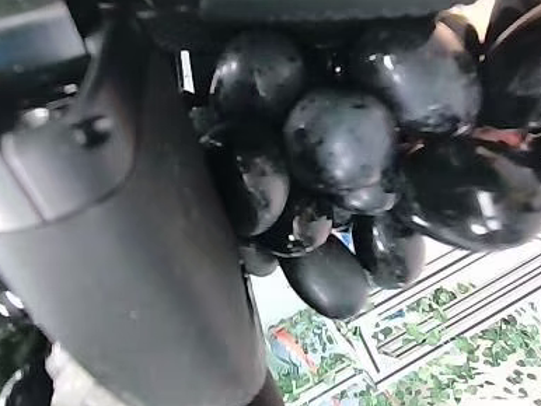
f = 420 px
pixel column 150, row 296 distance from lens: 0.064 m
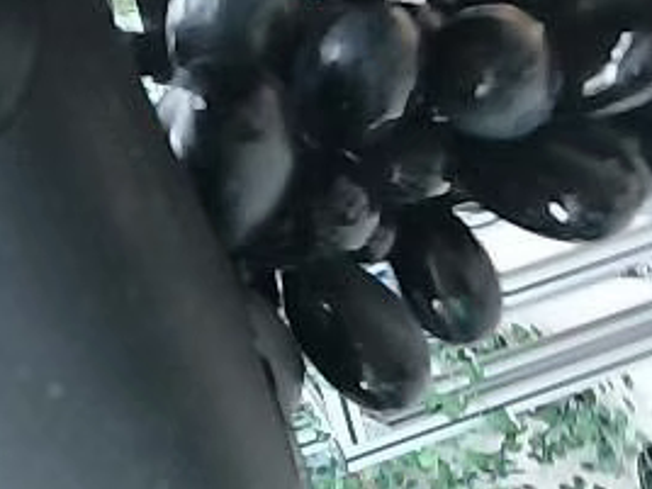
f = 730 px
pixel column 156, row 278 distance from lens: 0.067 m
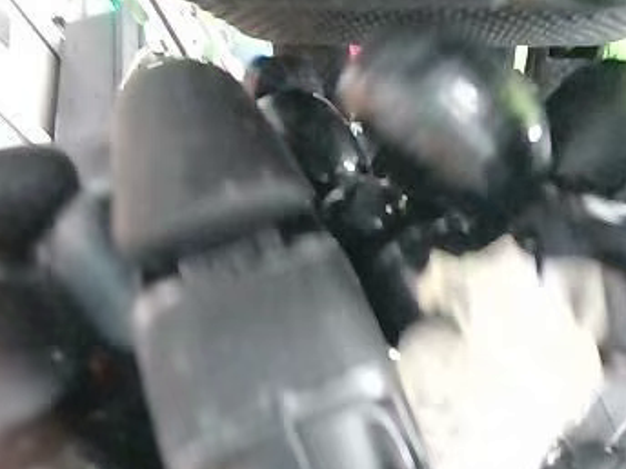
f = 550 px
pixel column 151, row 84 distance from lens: 0.082 m
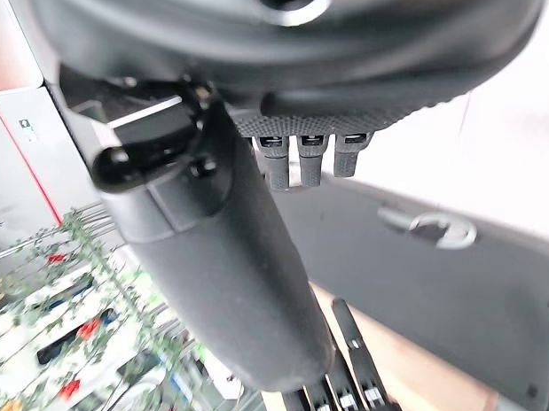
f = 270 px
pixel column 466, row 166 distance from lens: 0.579 m
